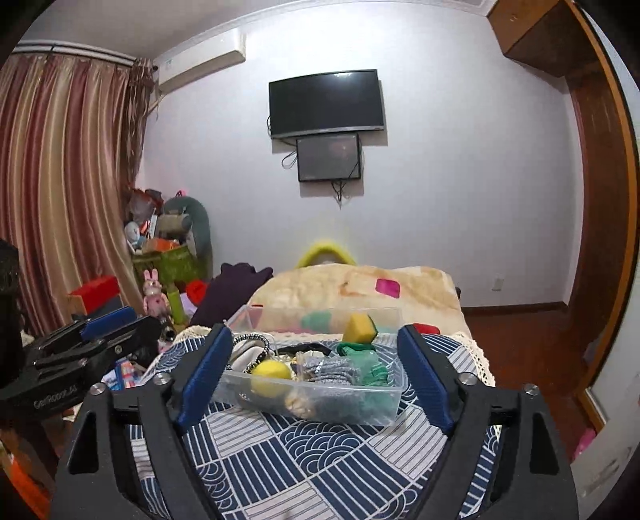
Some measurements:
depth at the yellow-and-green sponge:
0.32 m
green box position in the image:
(168,264)
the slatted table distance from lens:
No slatted table in this image
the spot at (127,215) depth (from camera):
1.63 m
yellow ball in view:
Yes
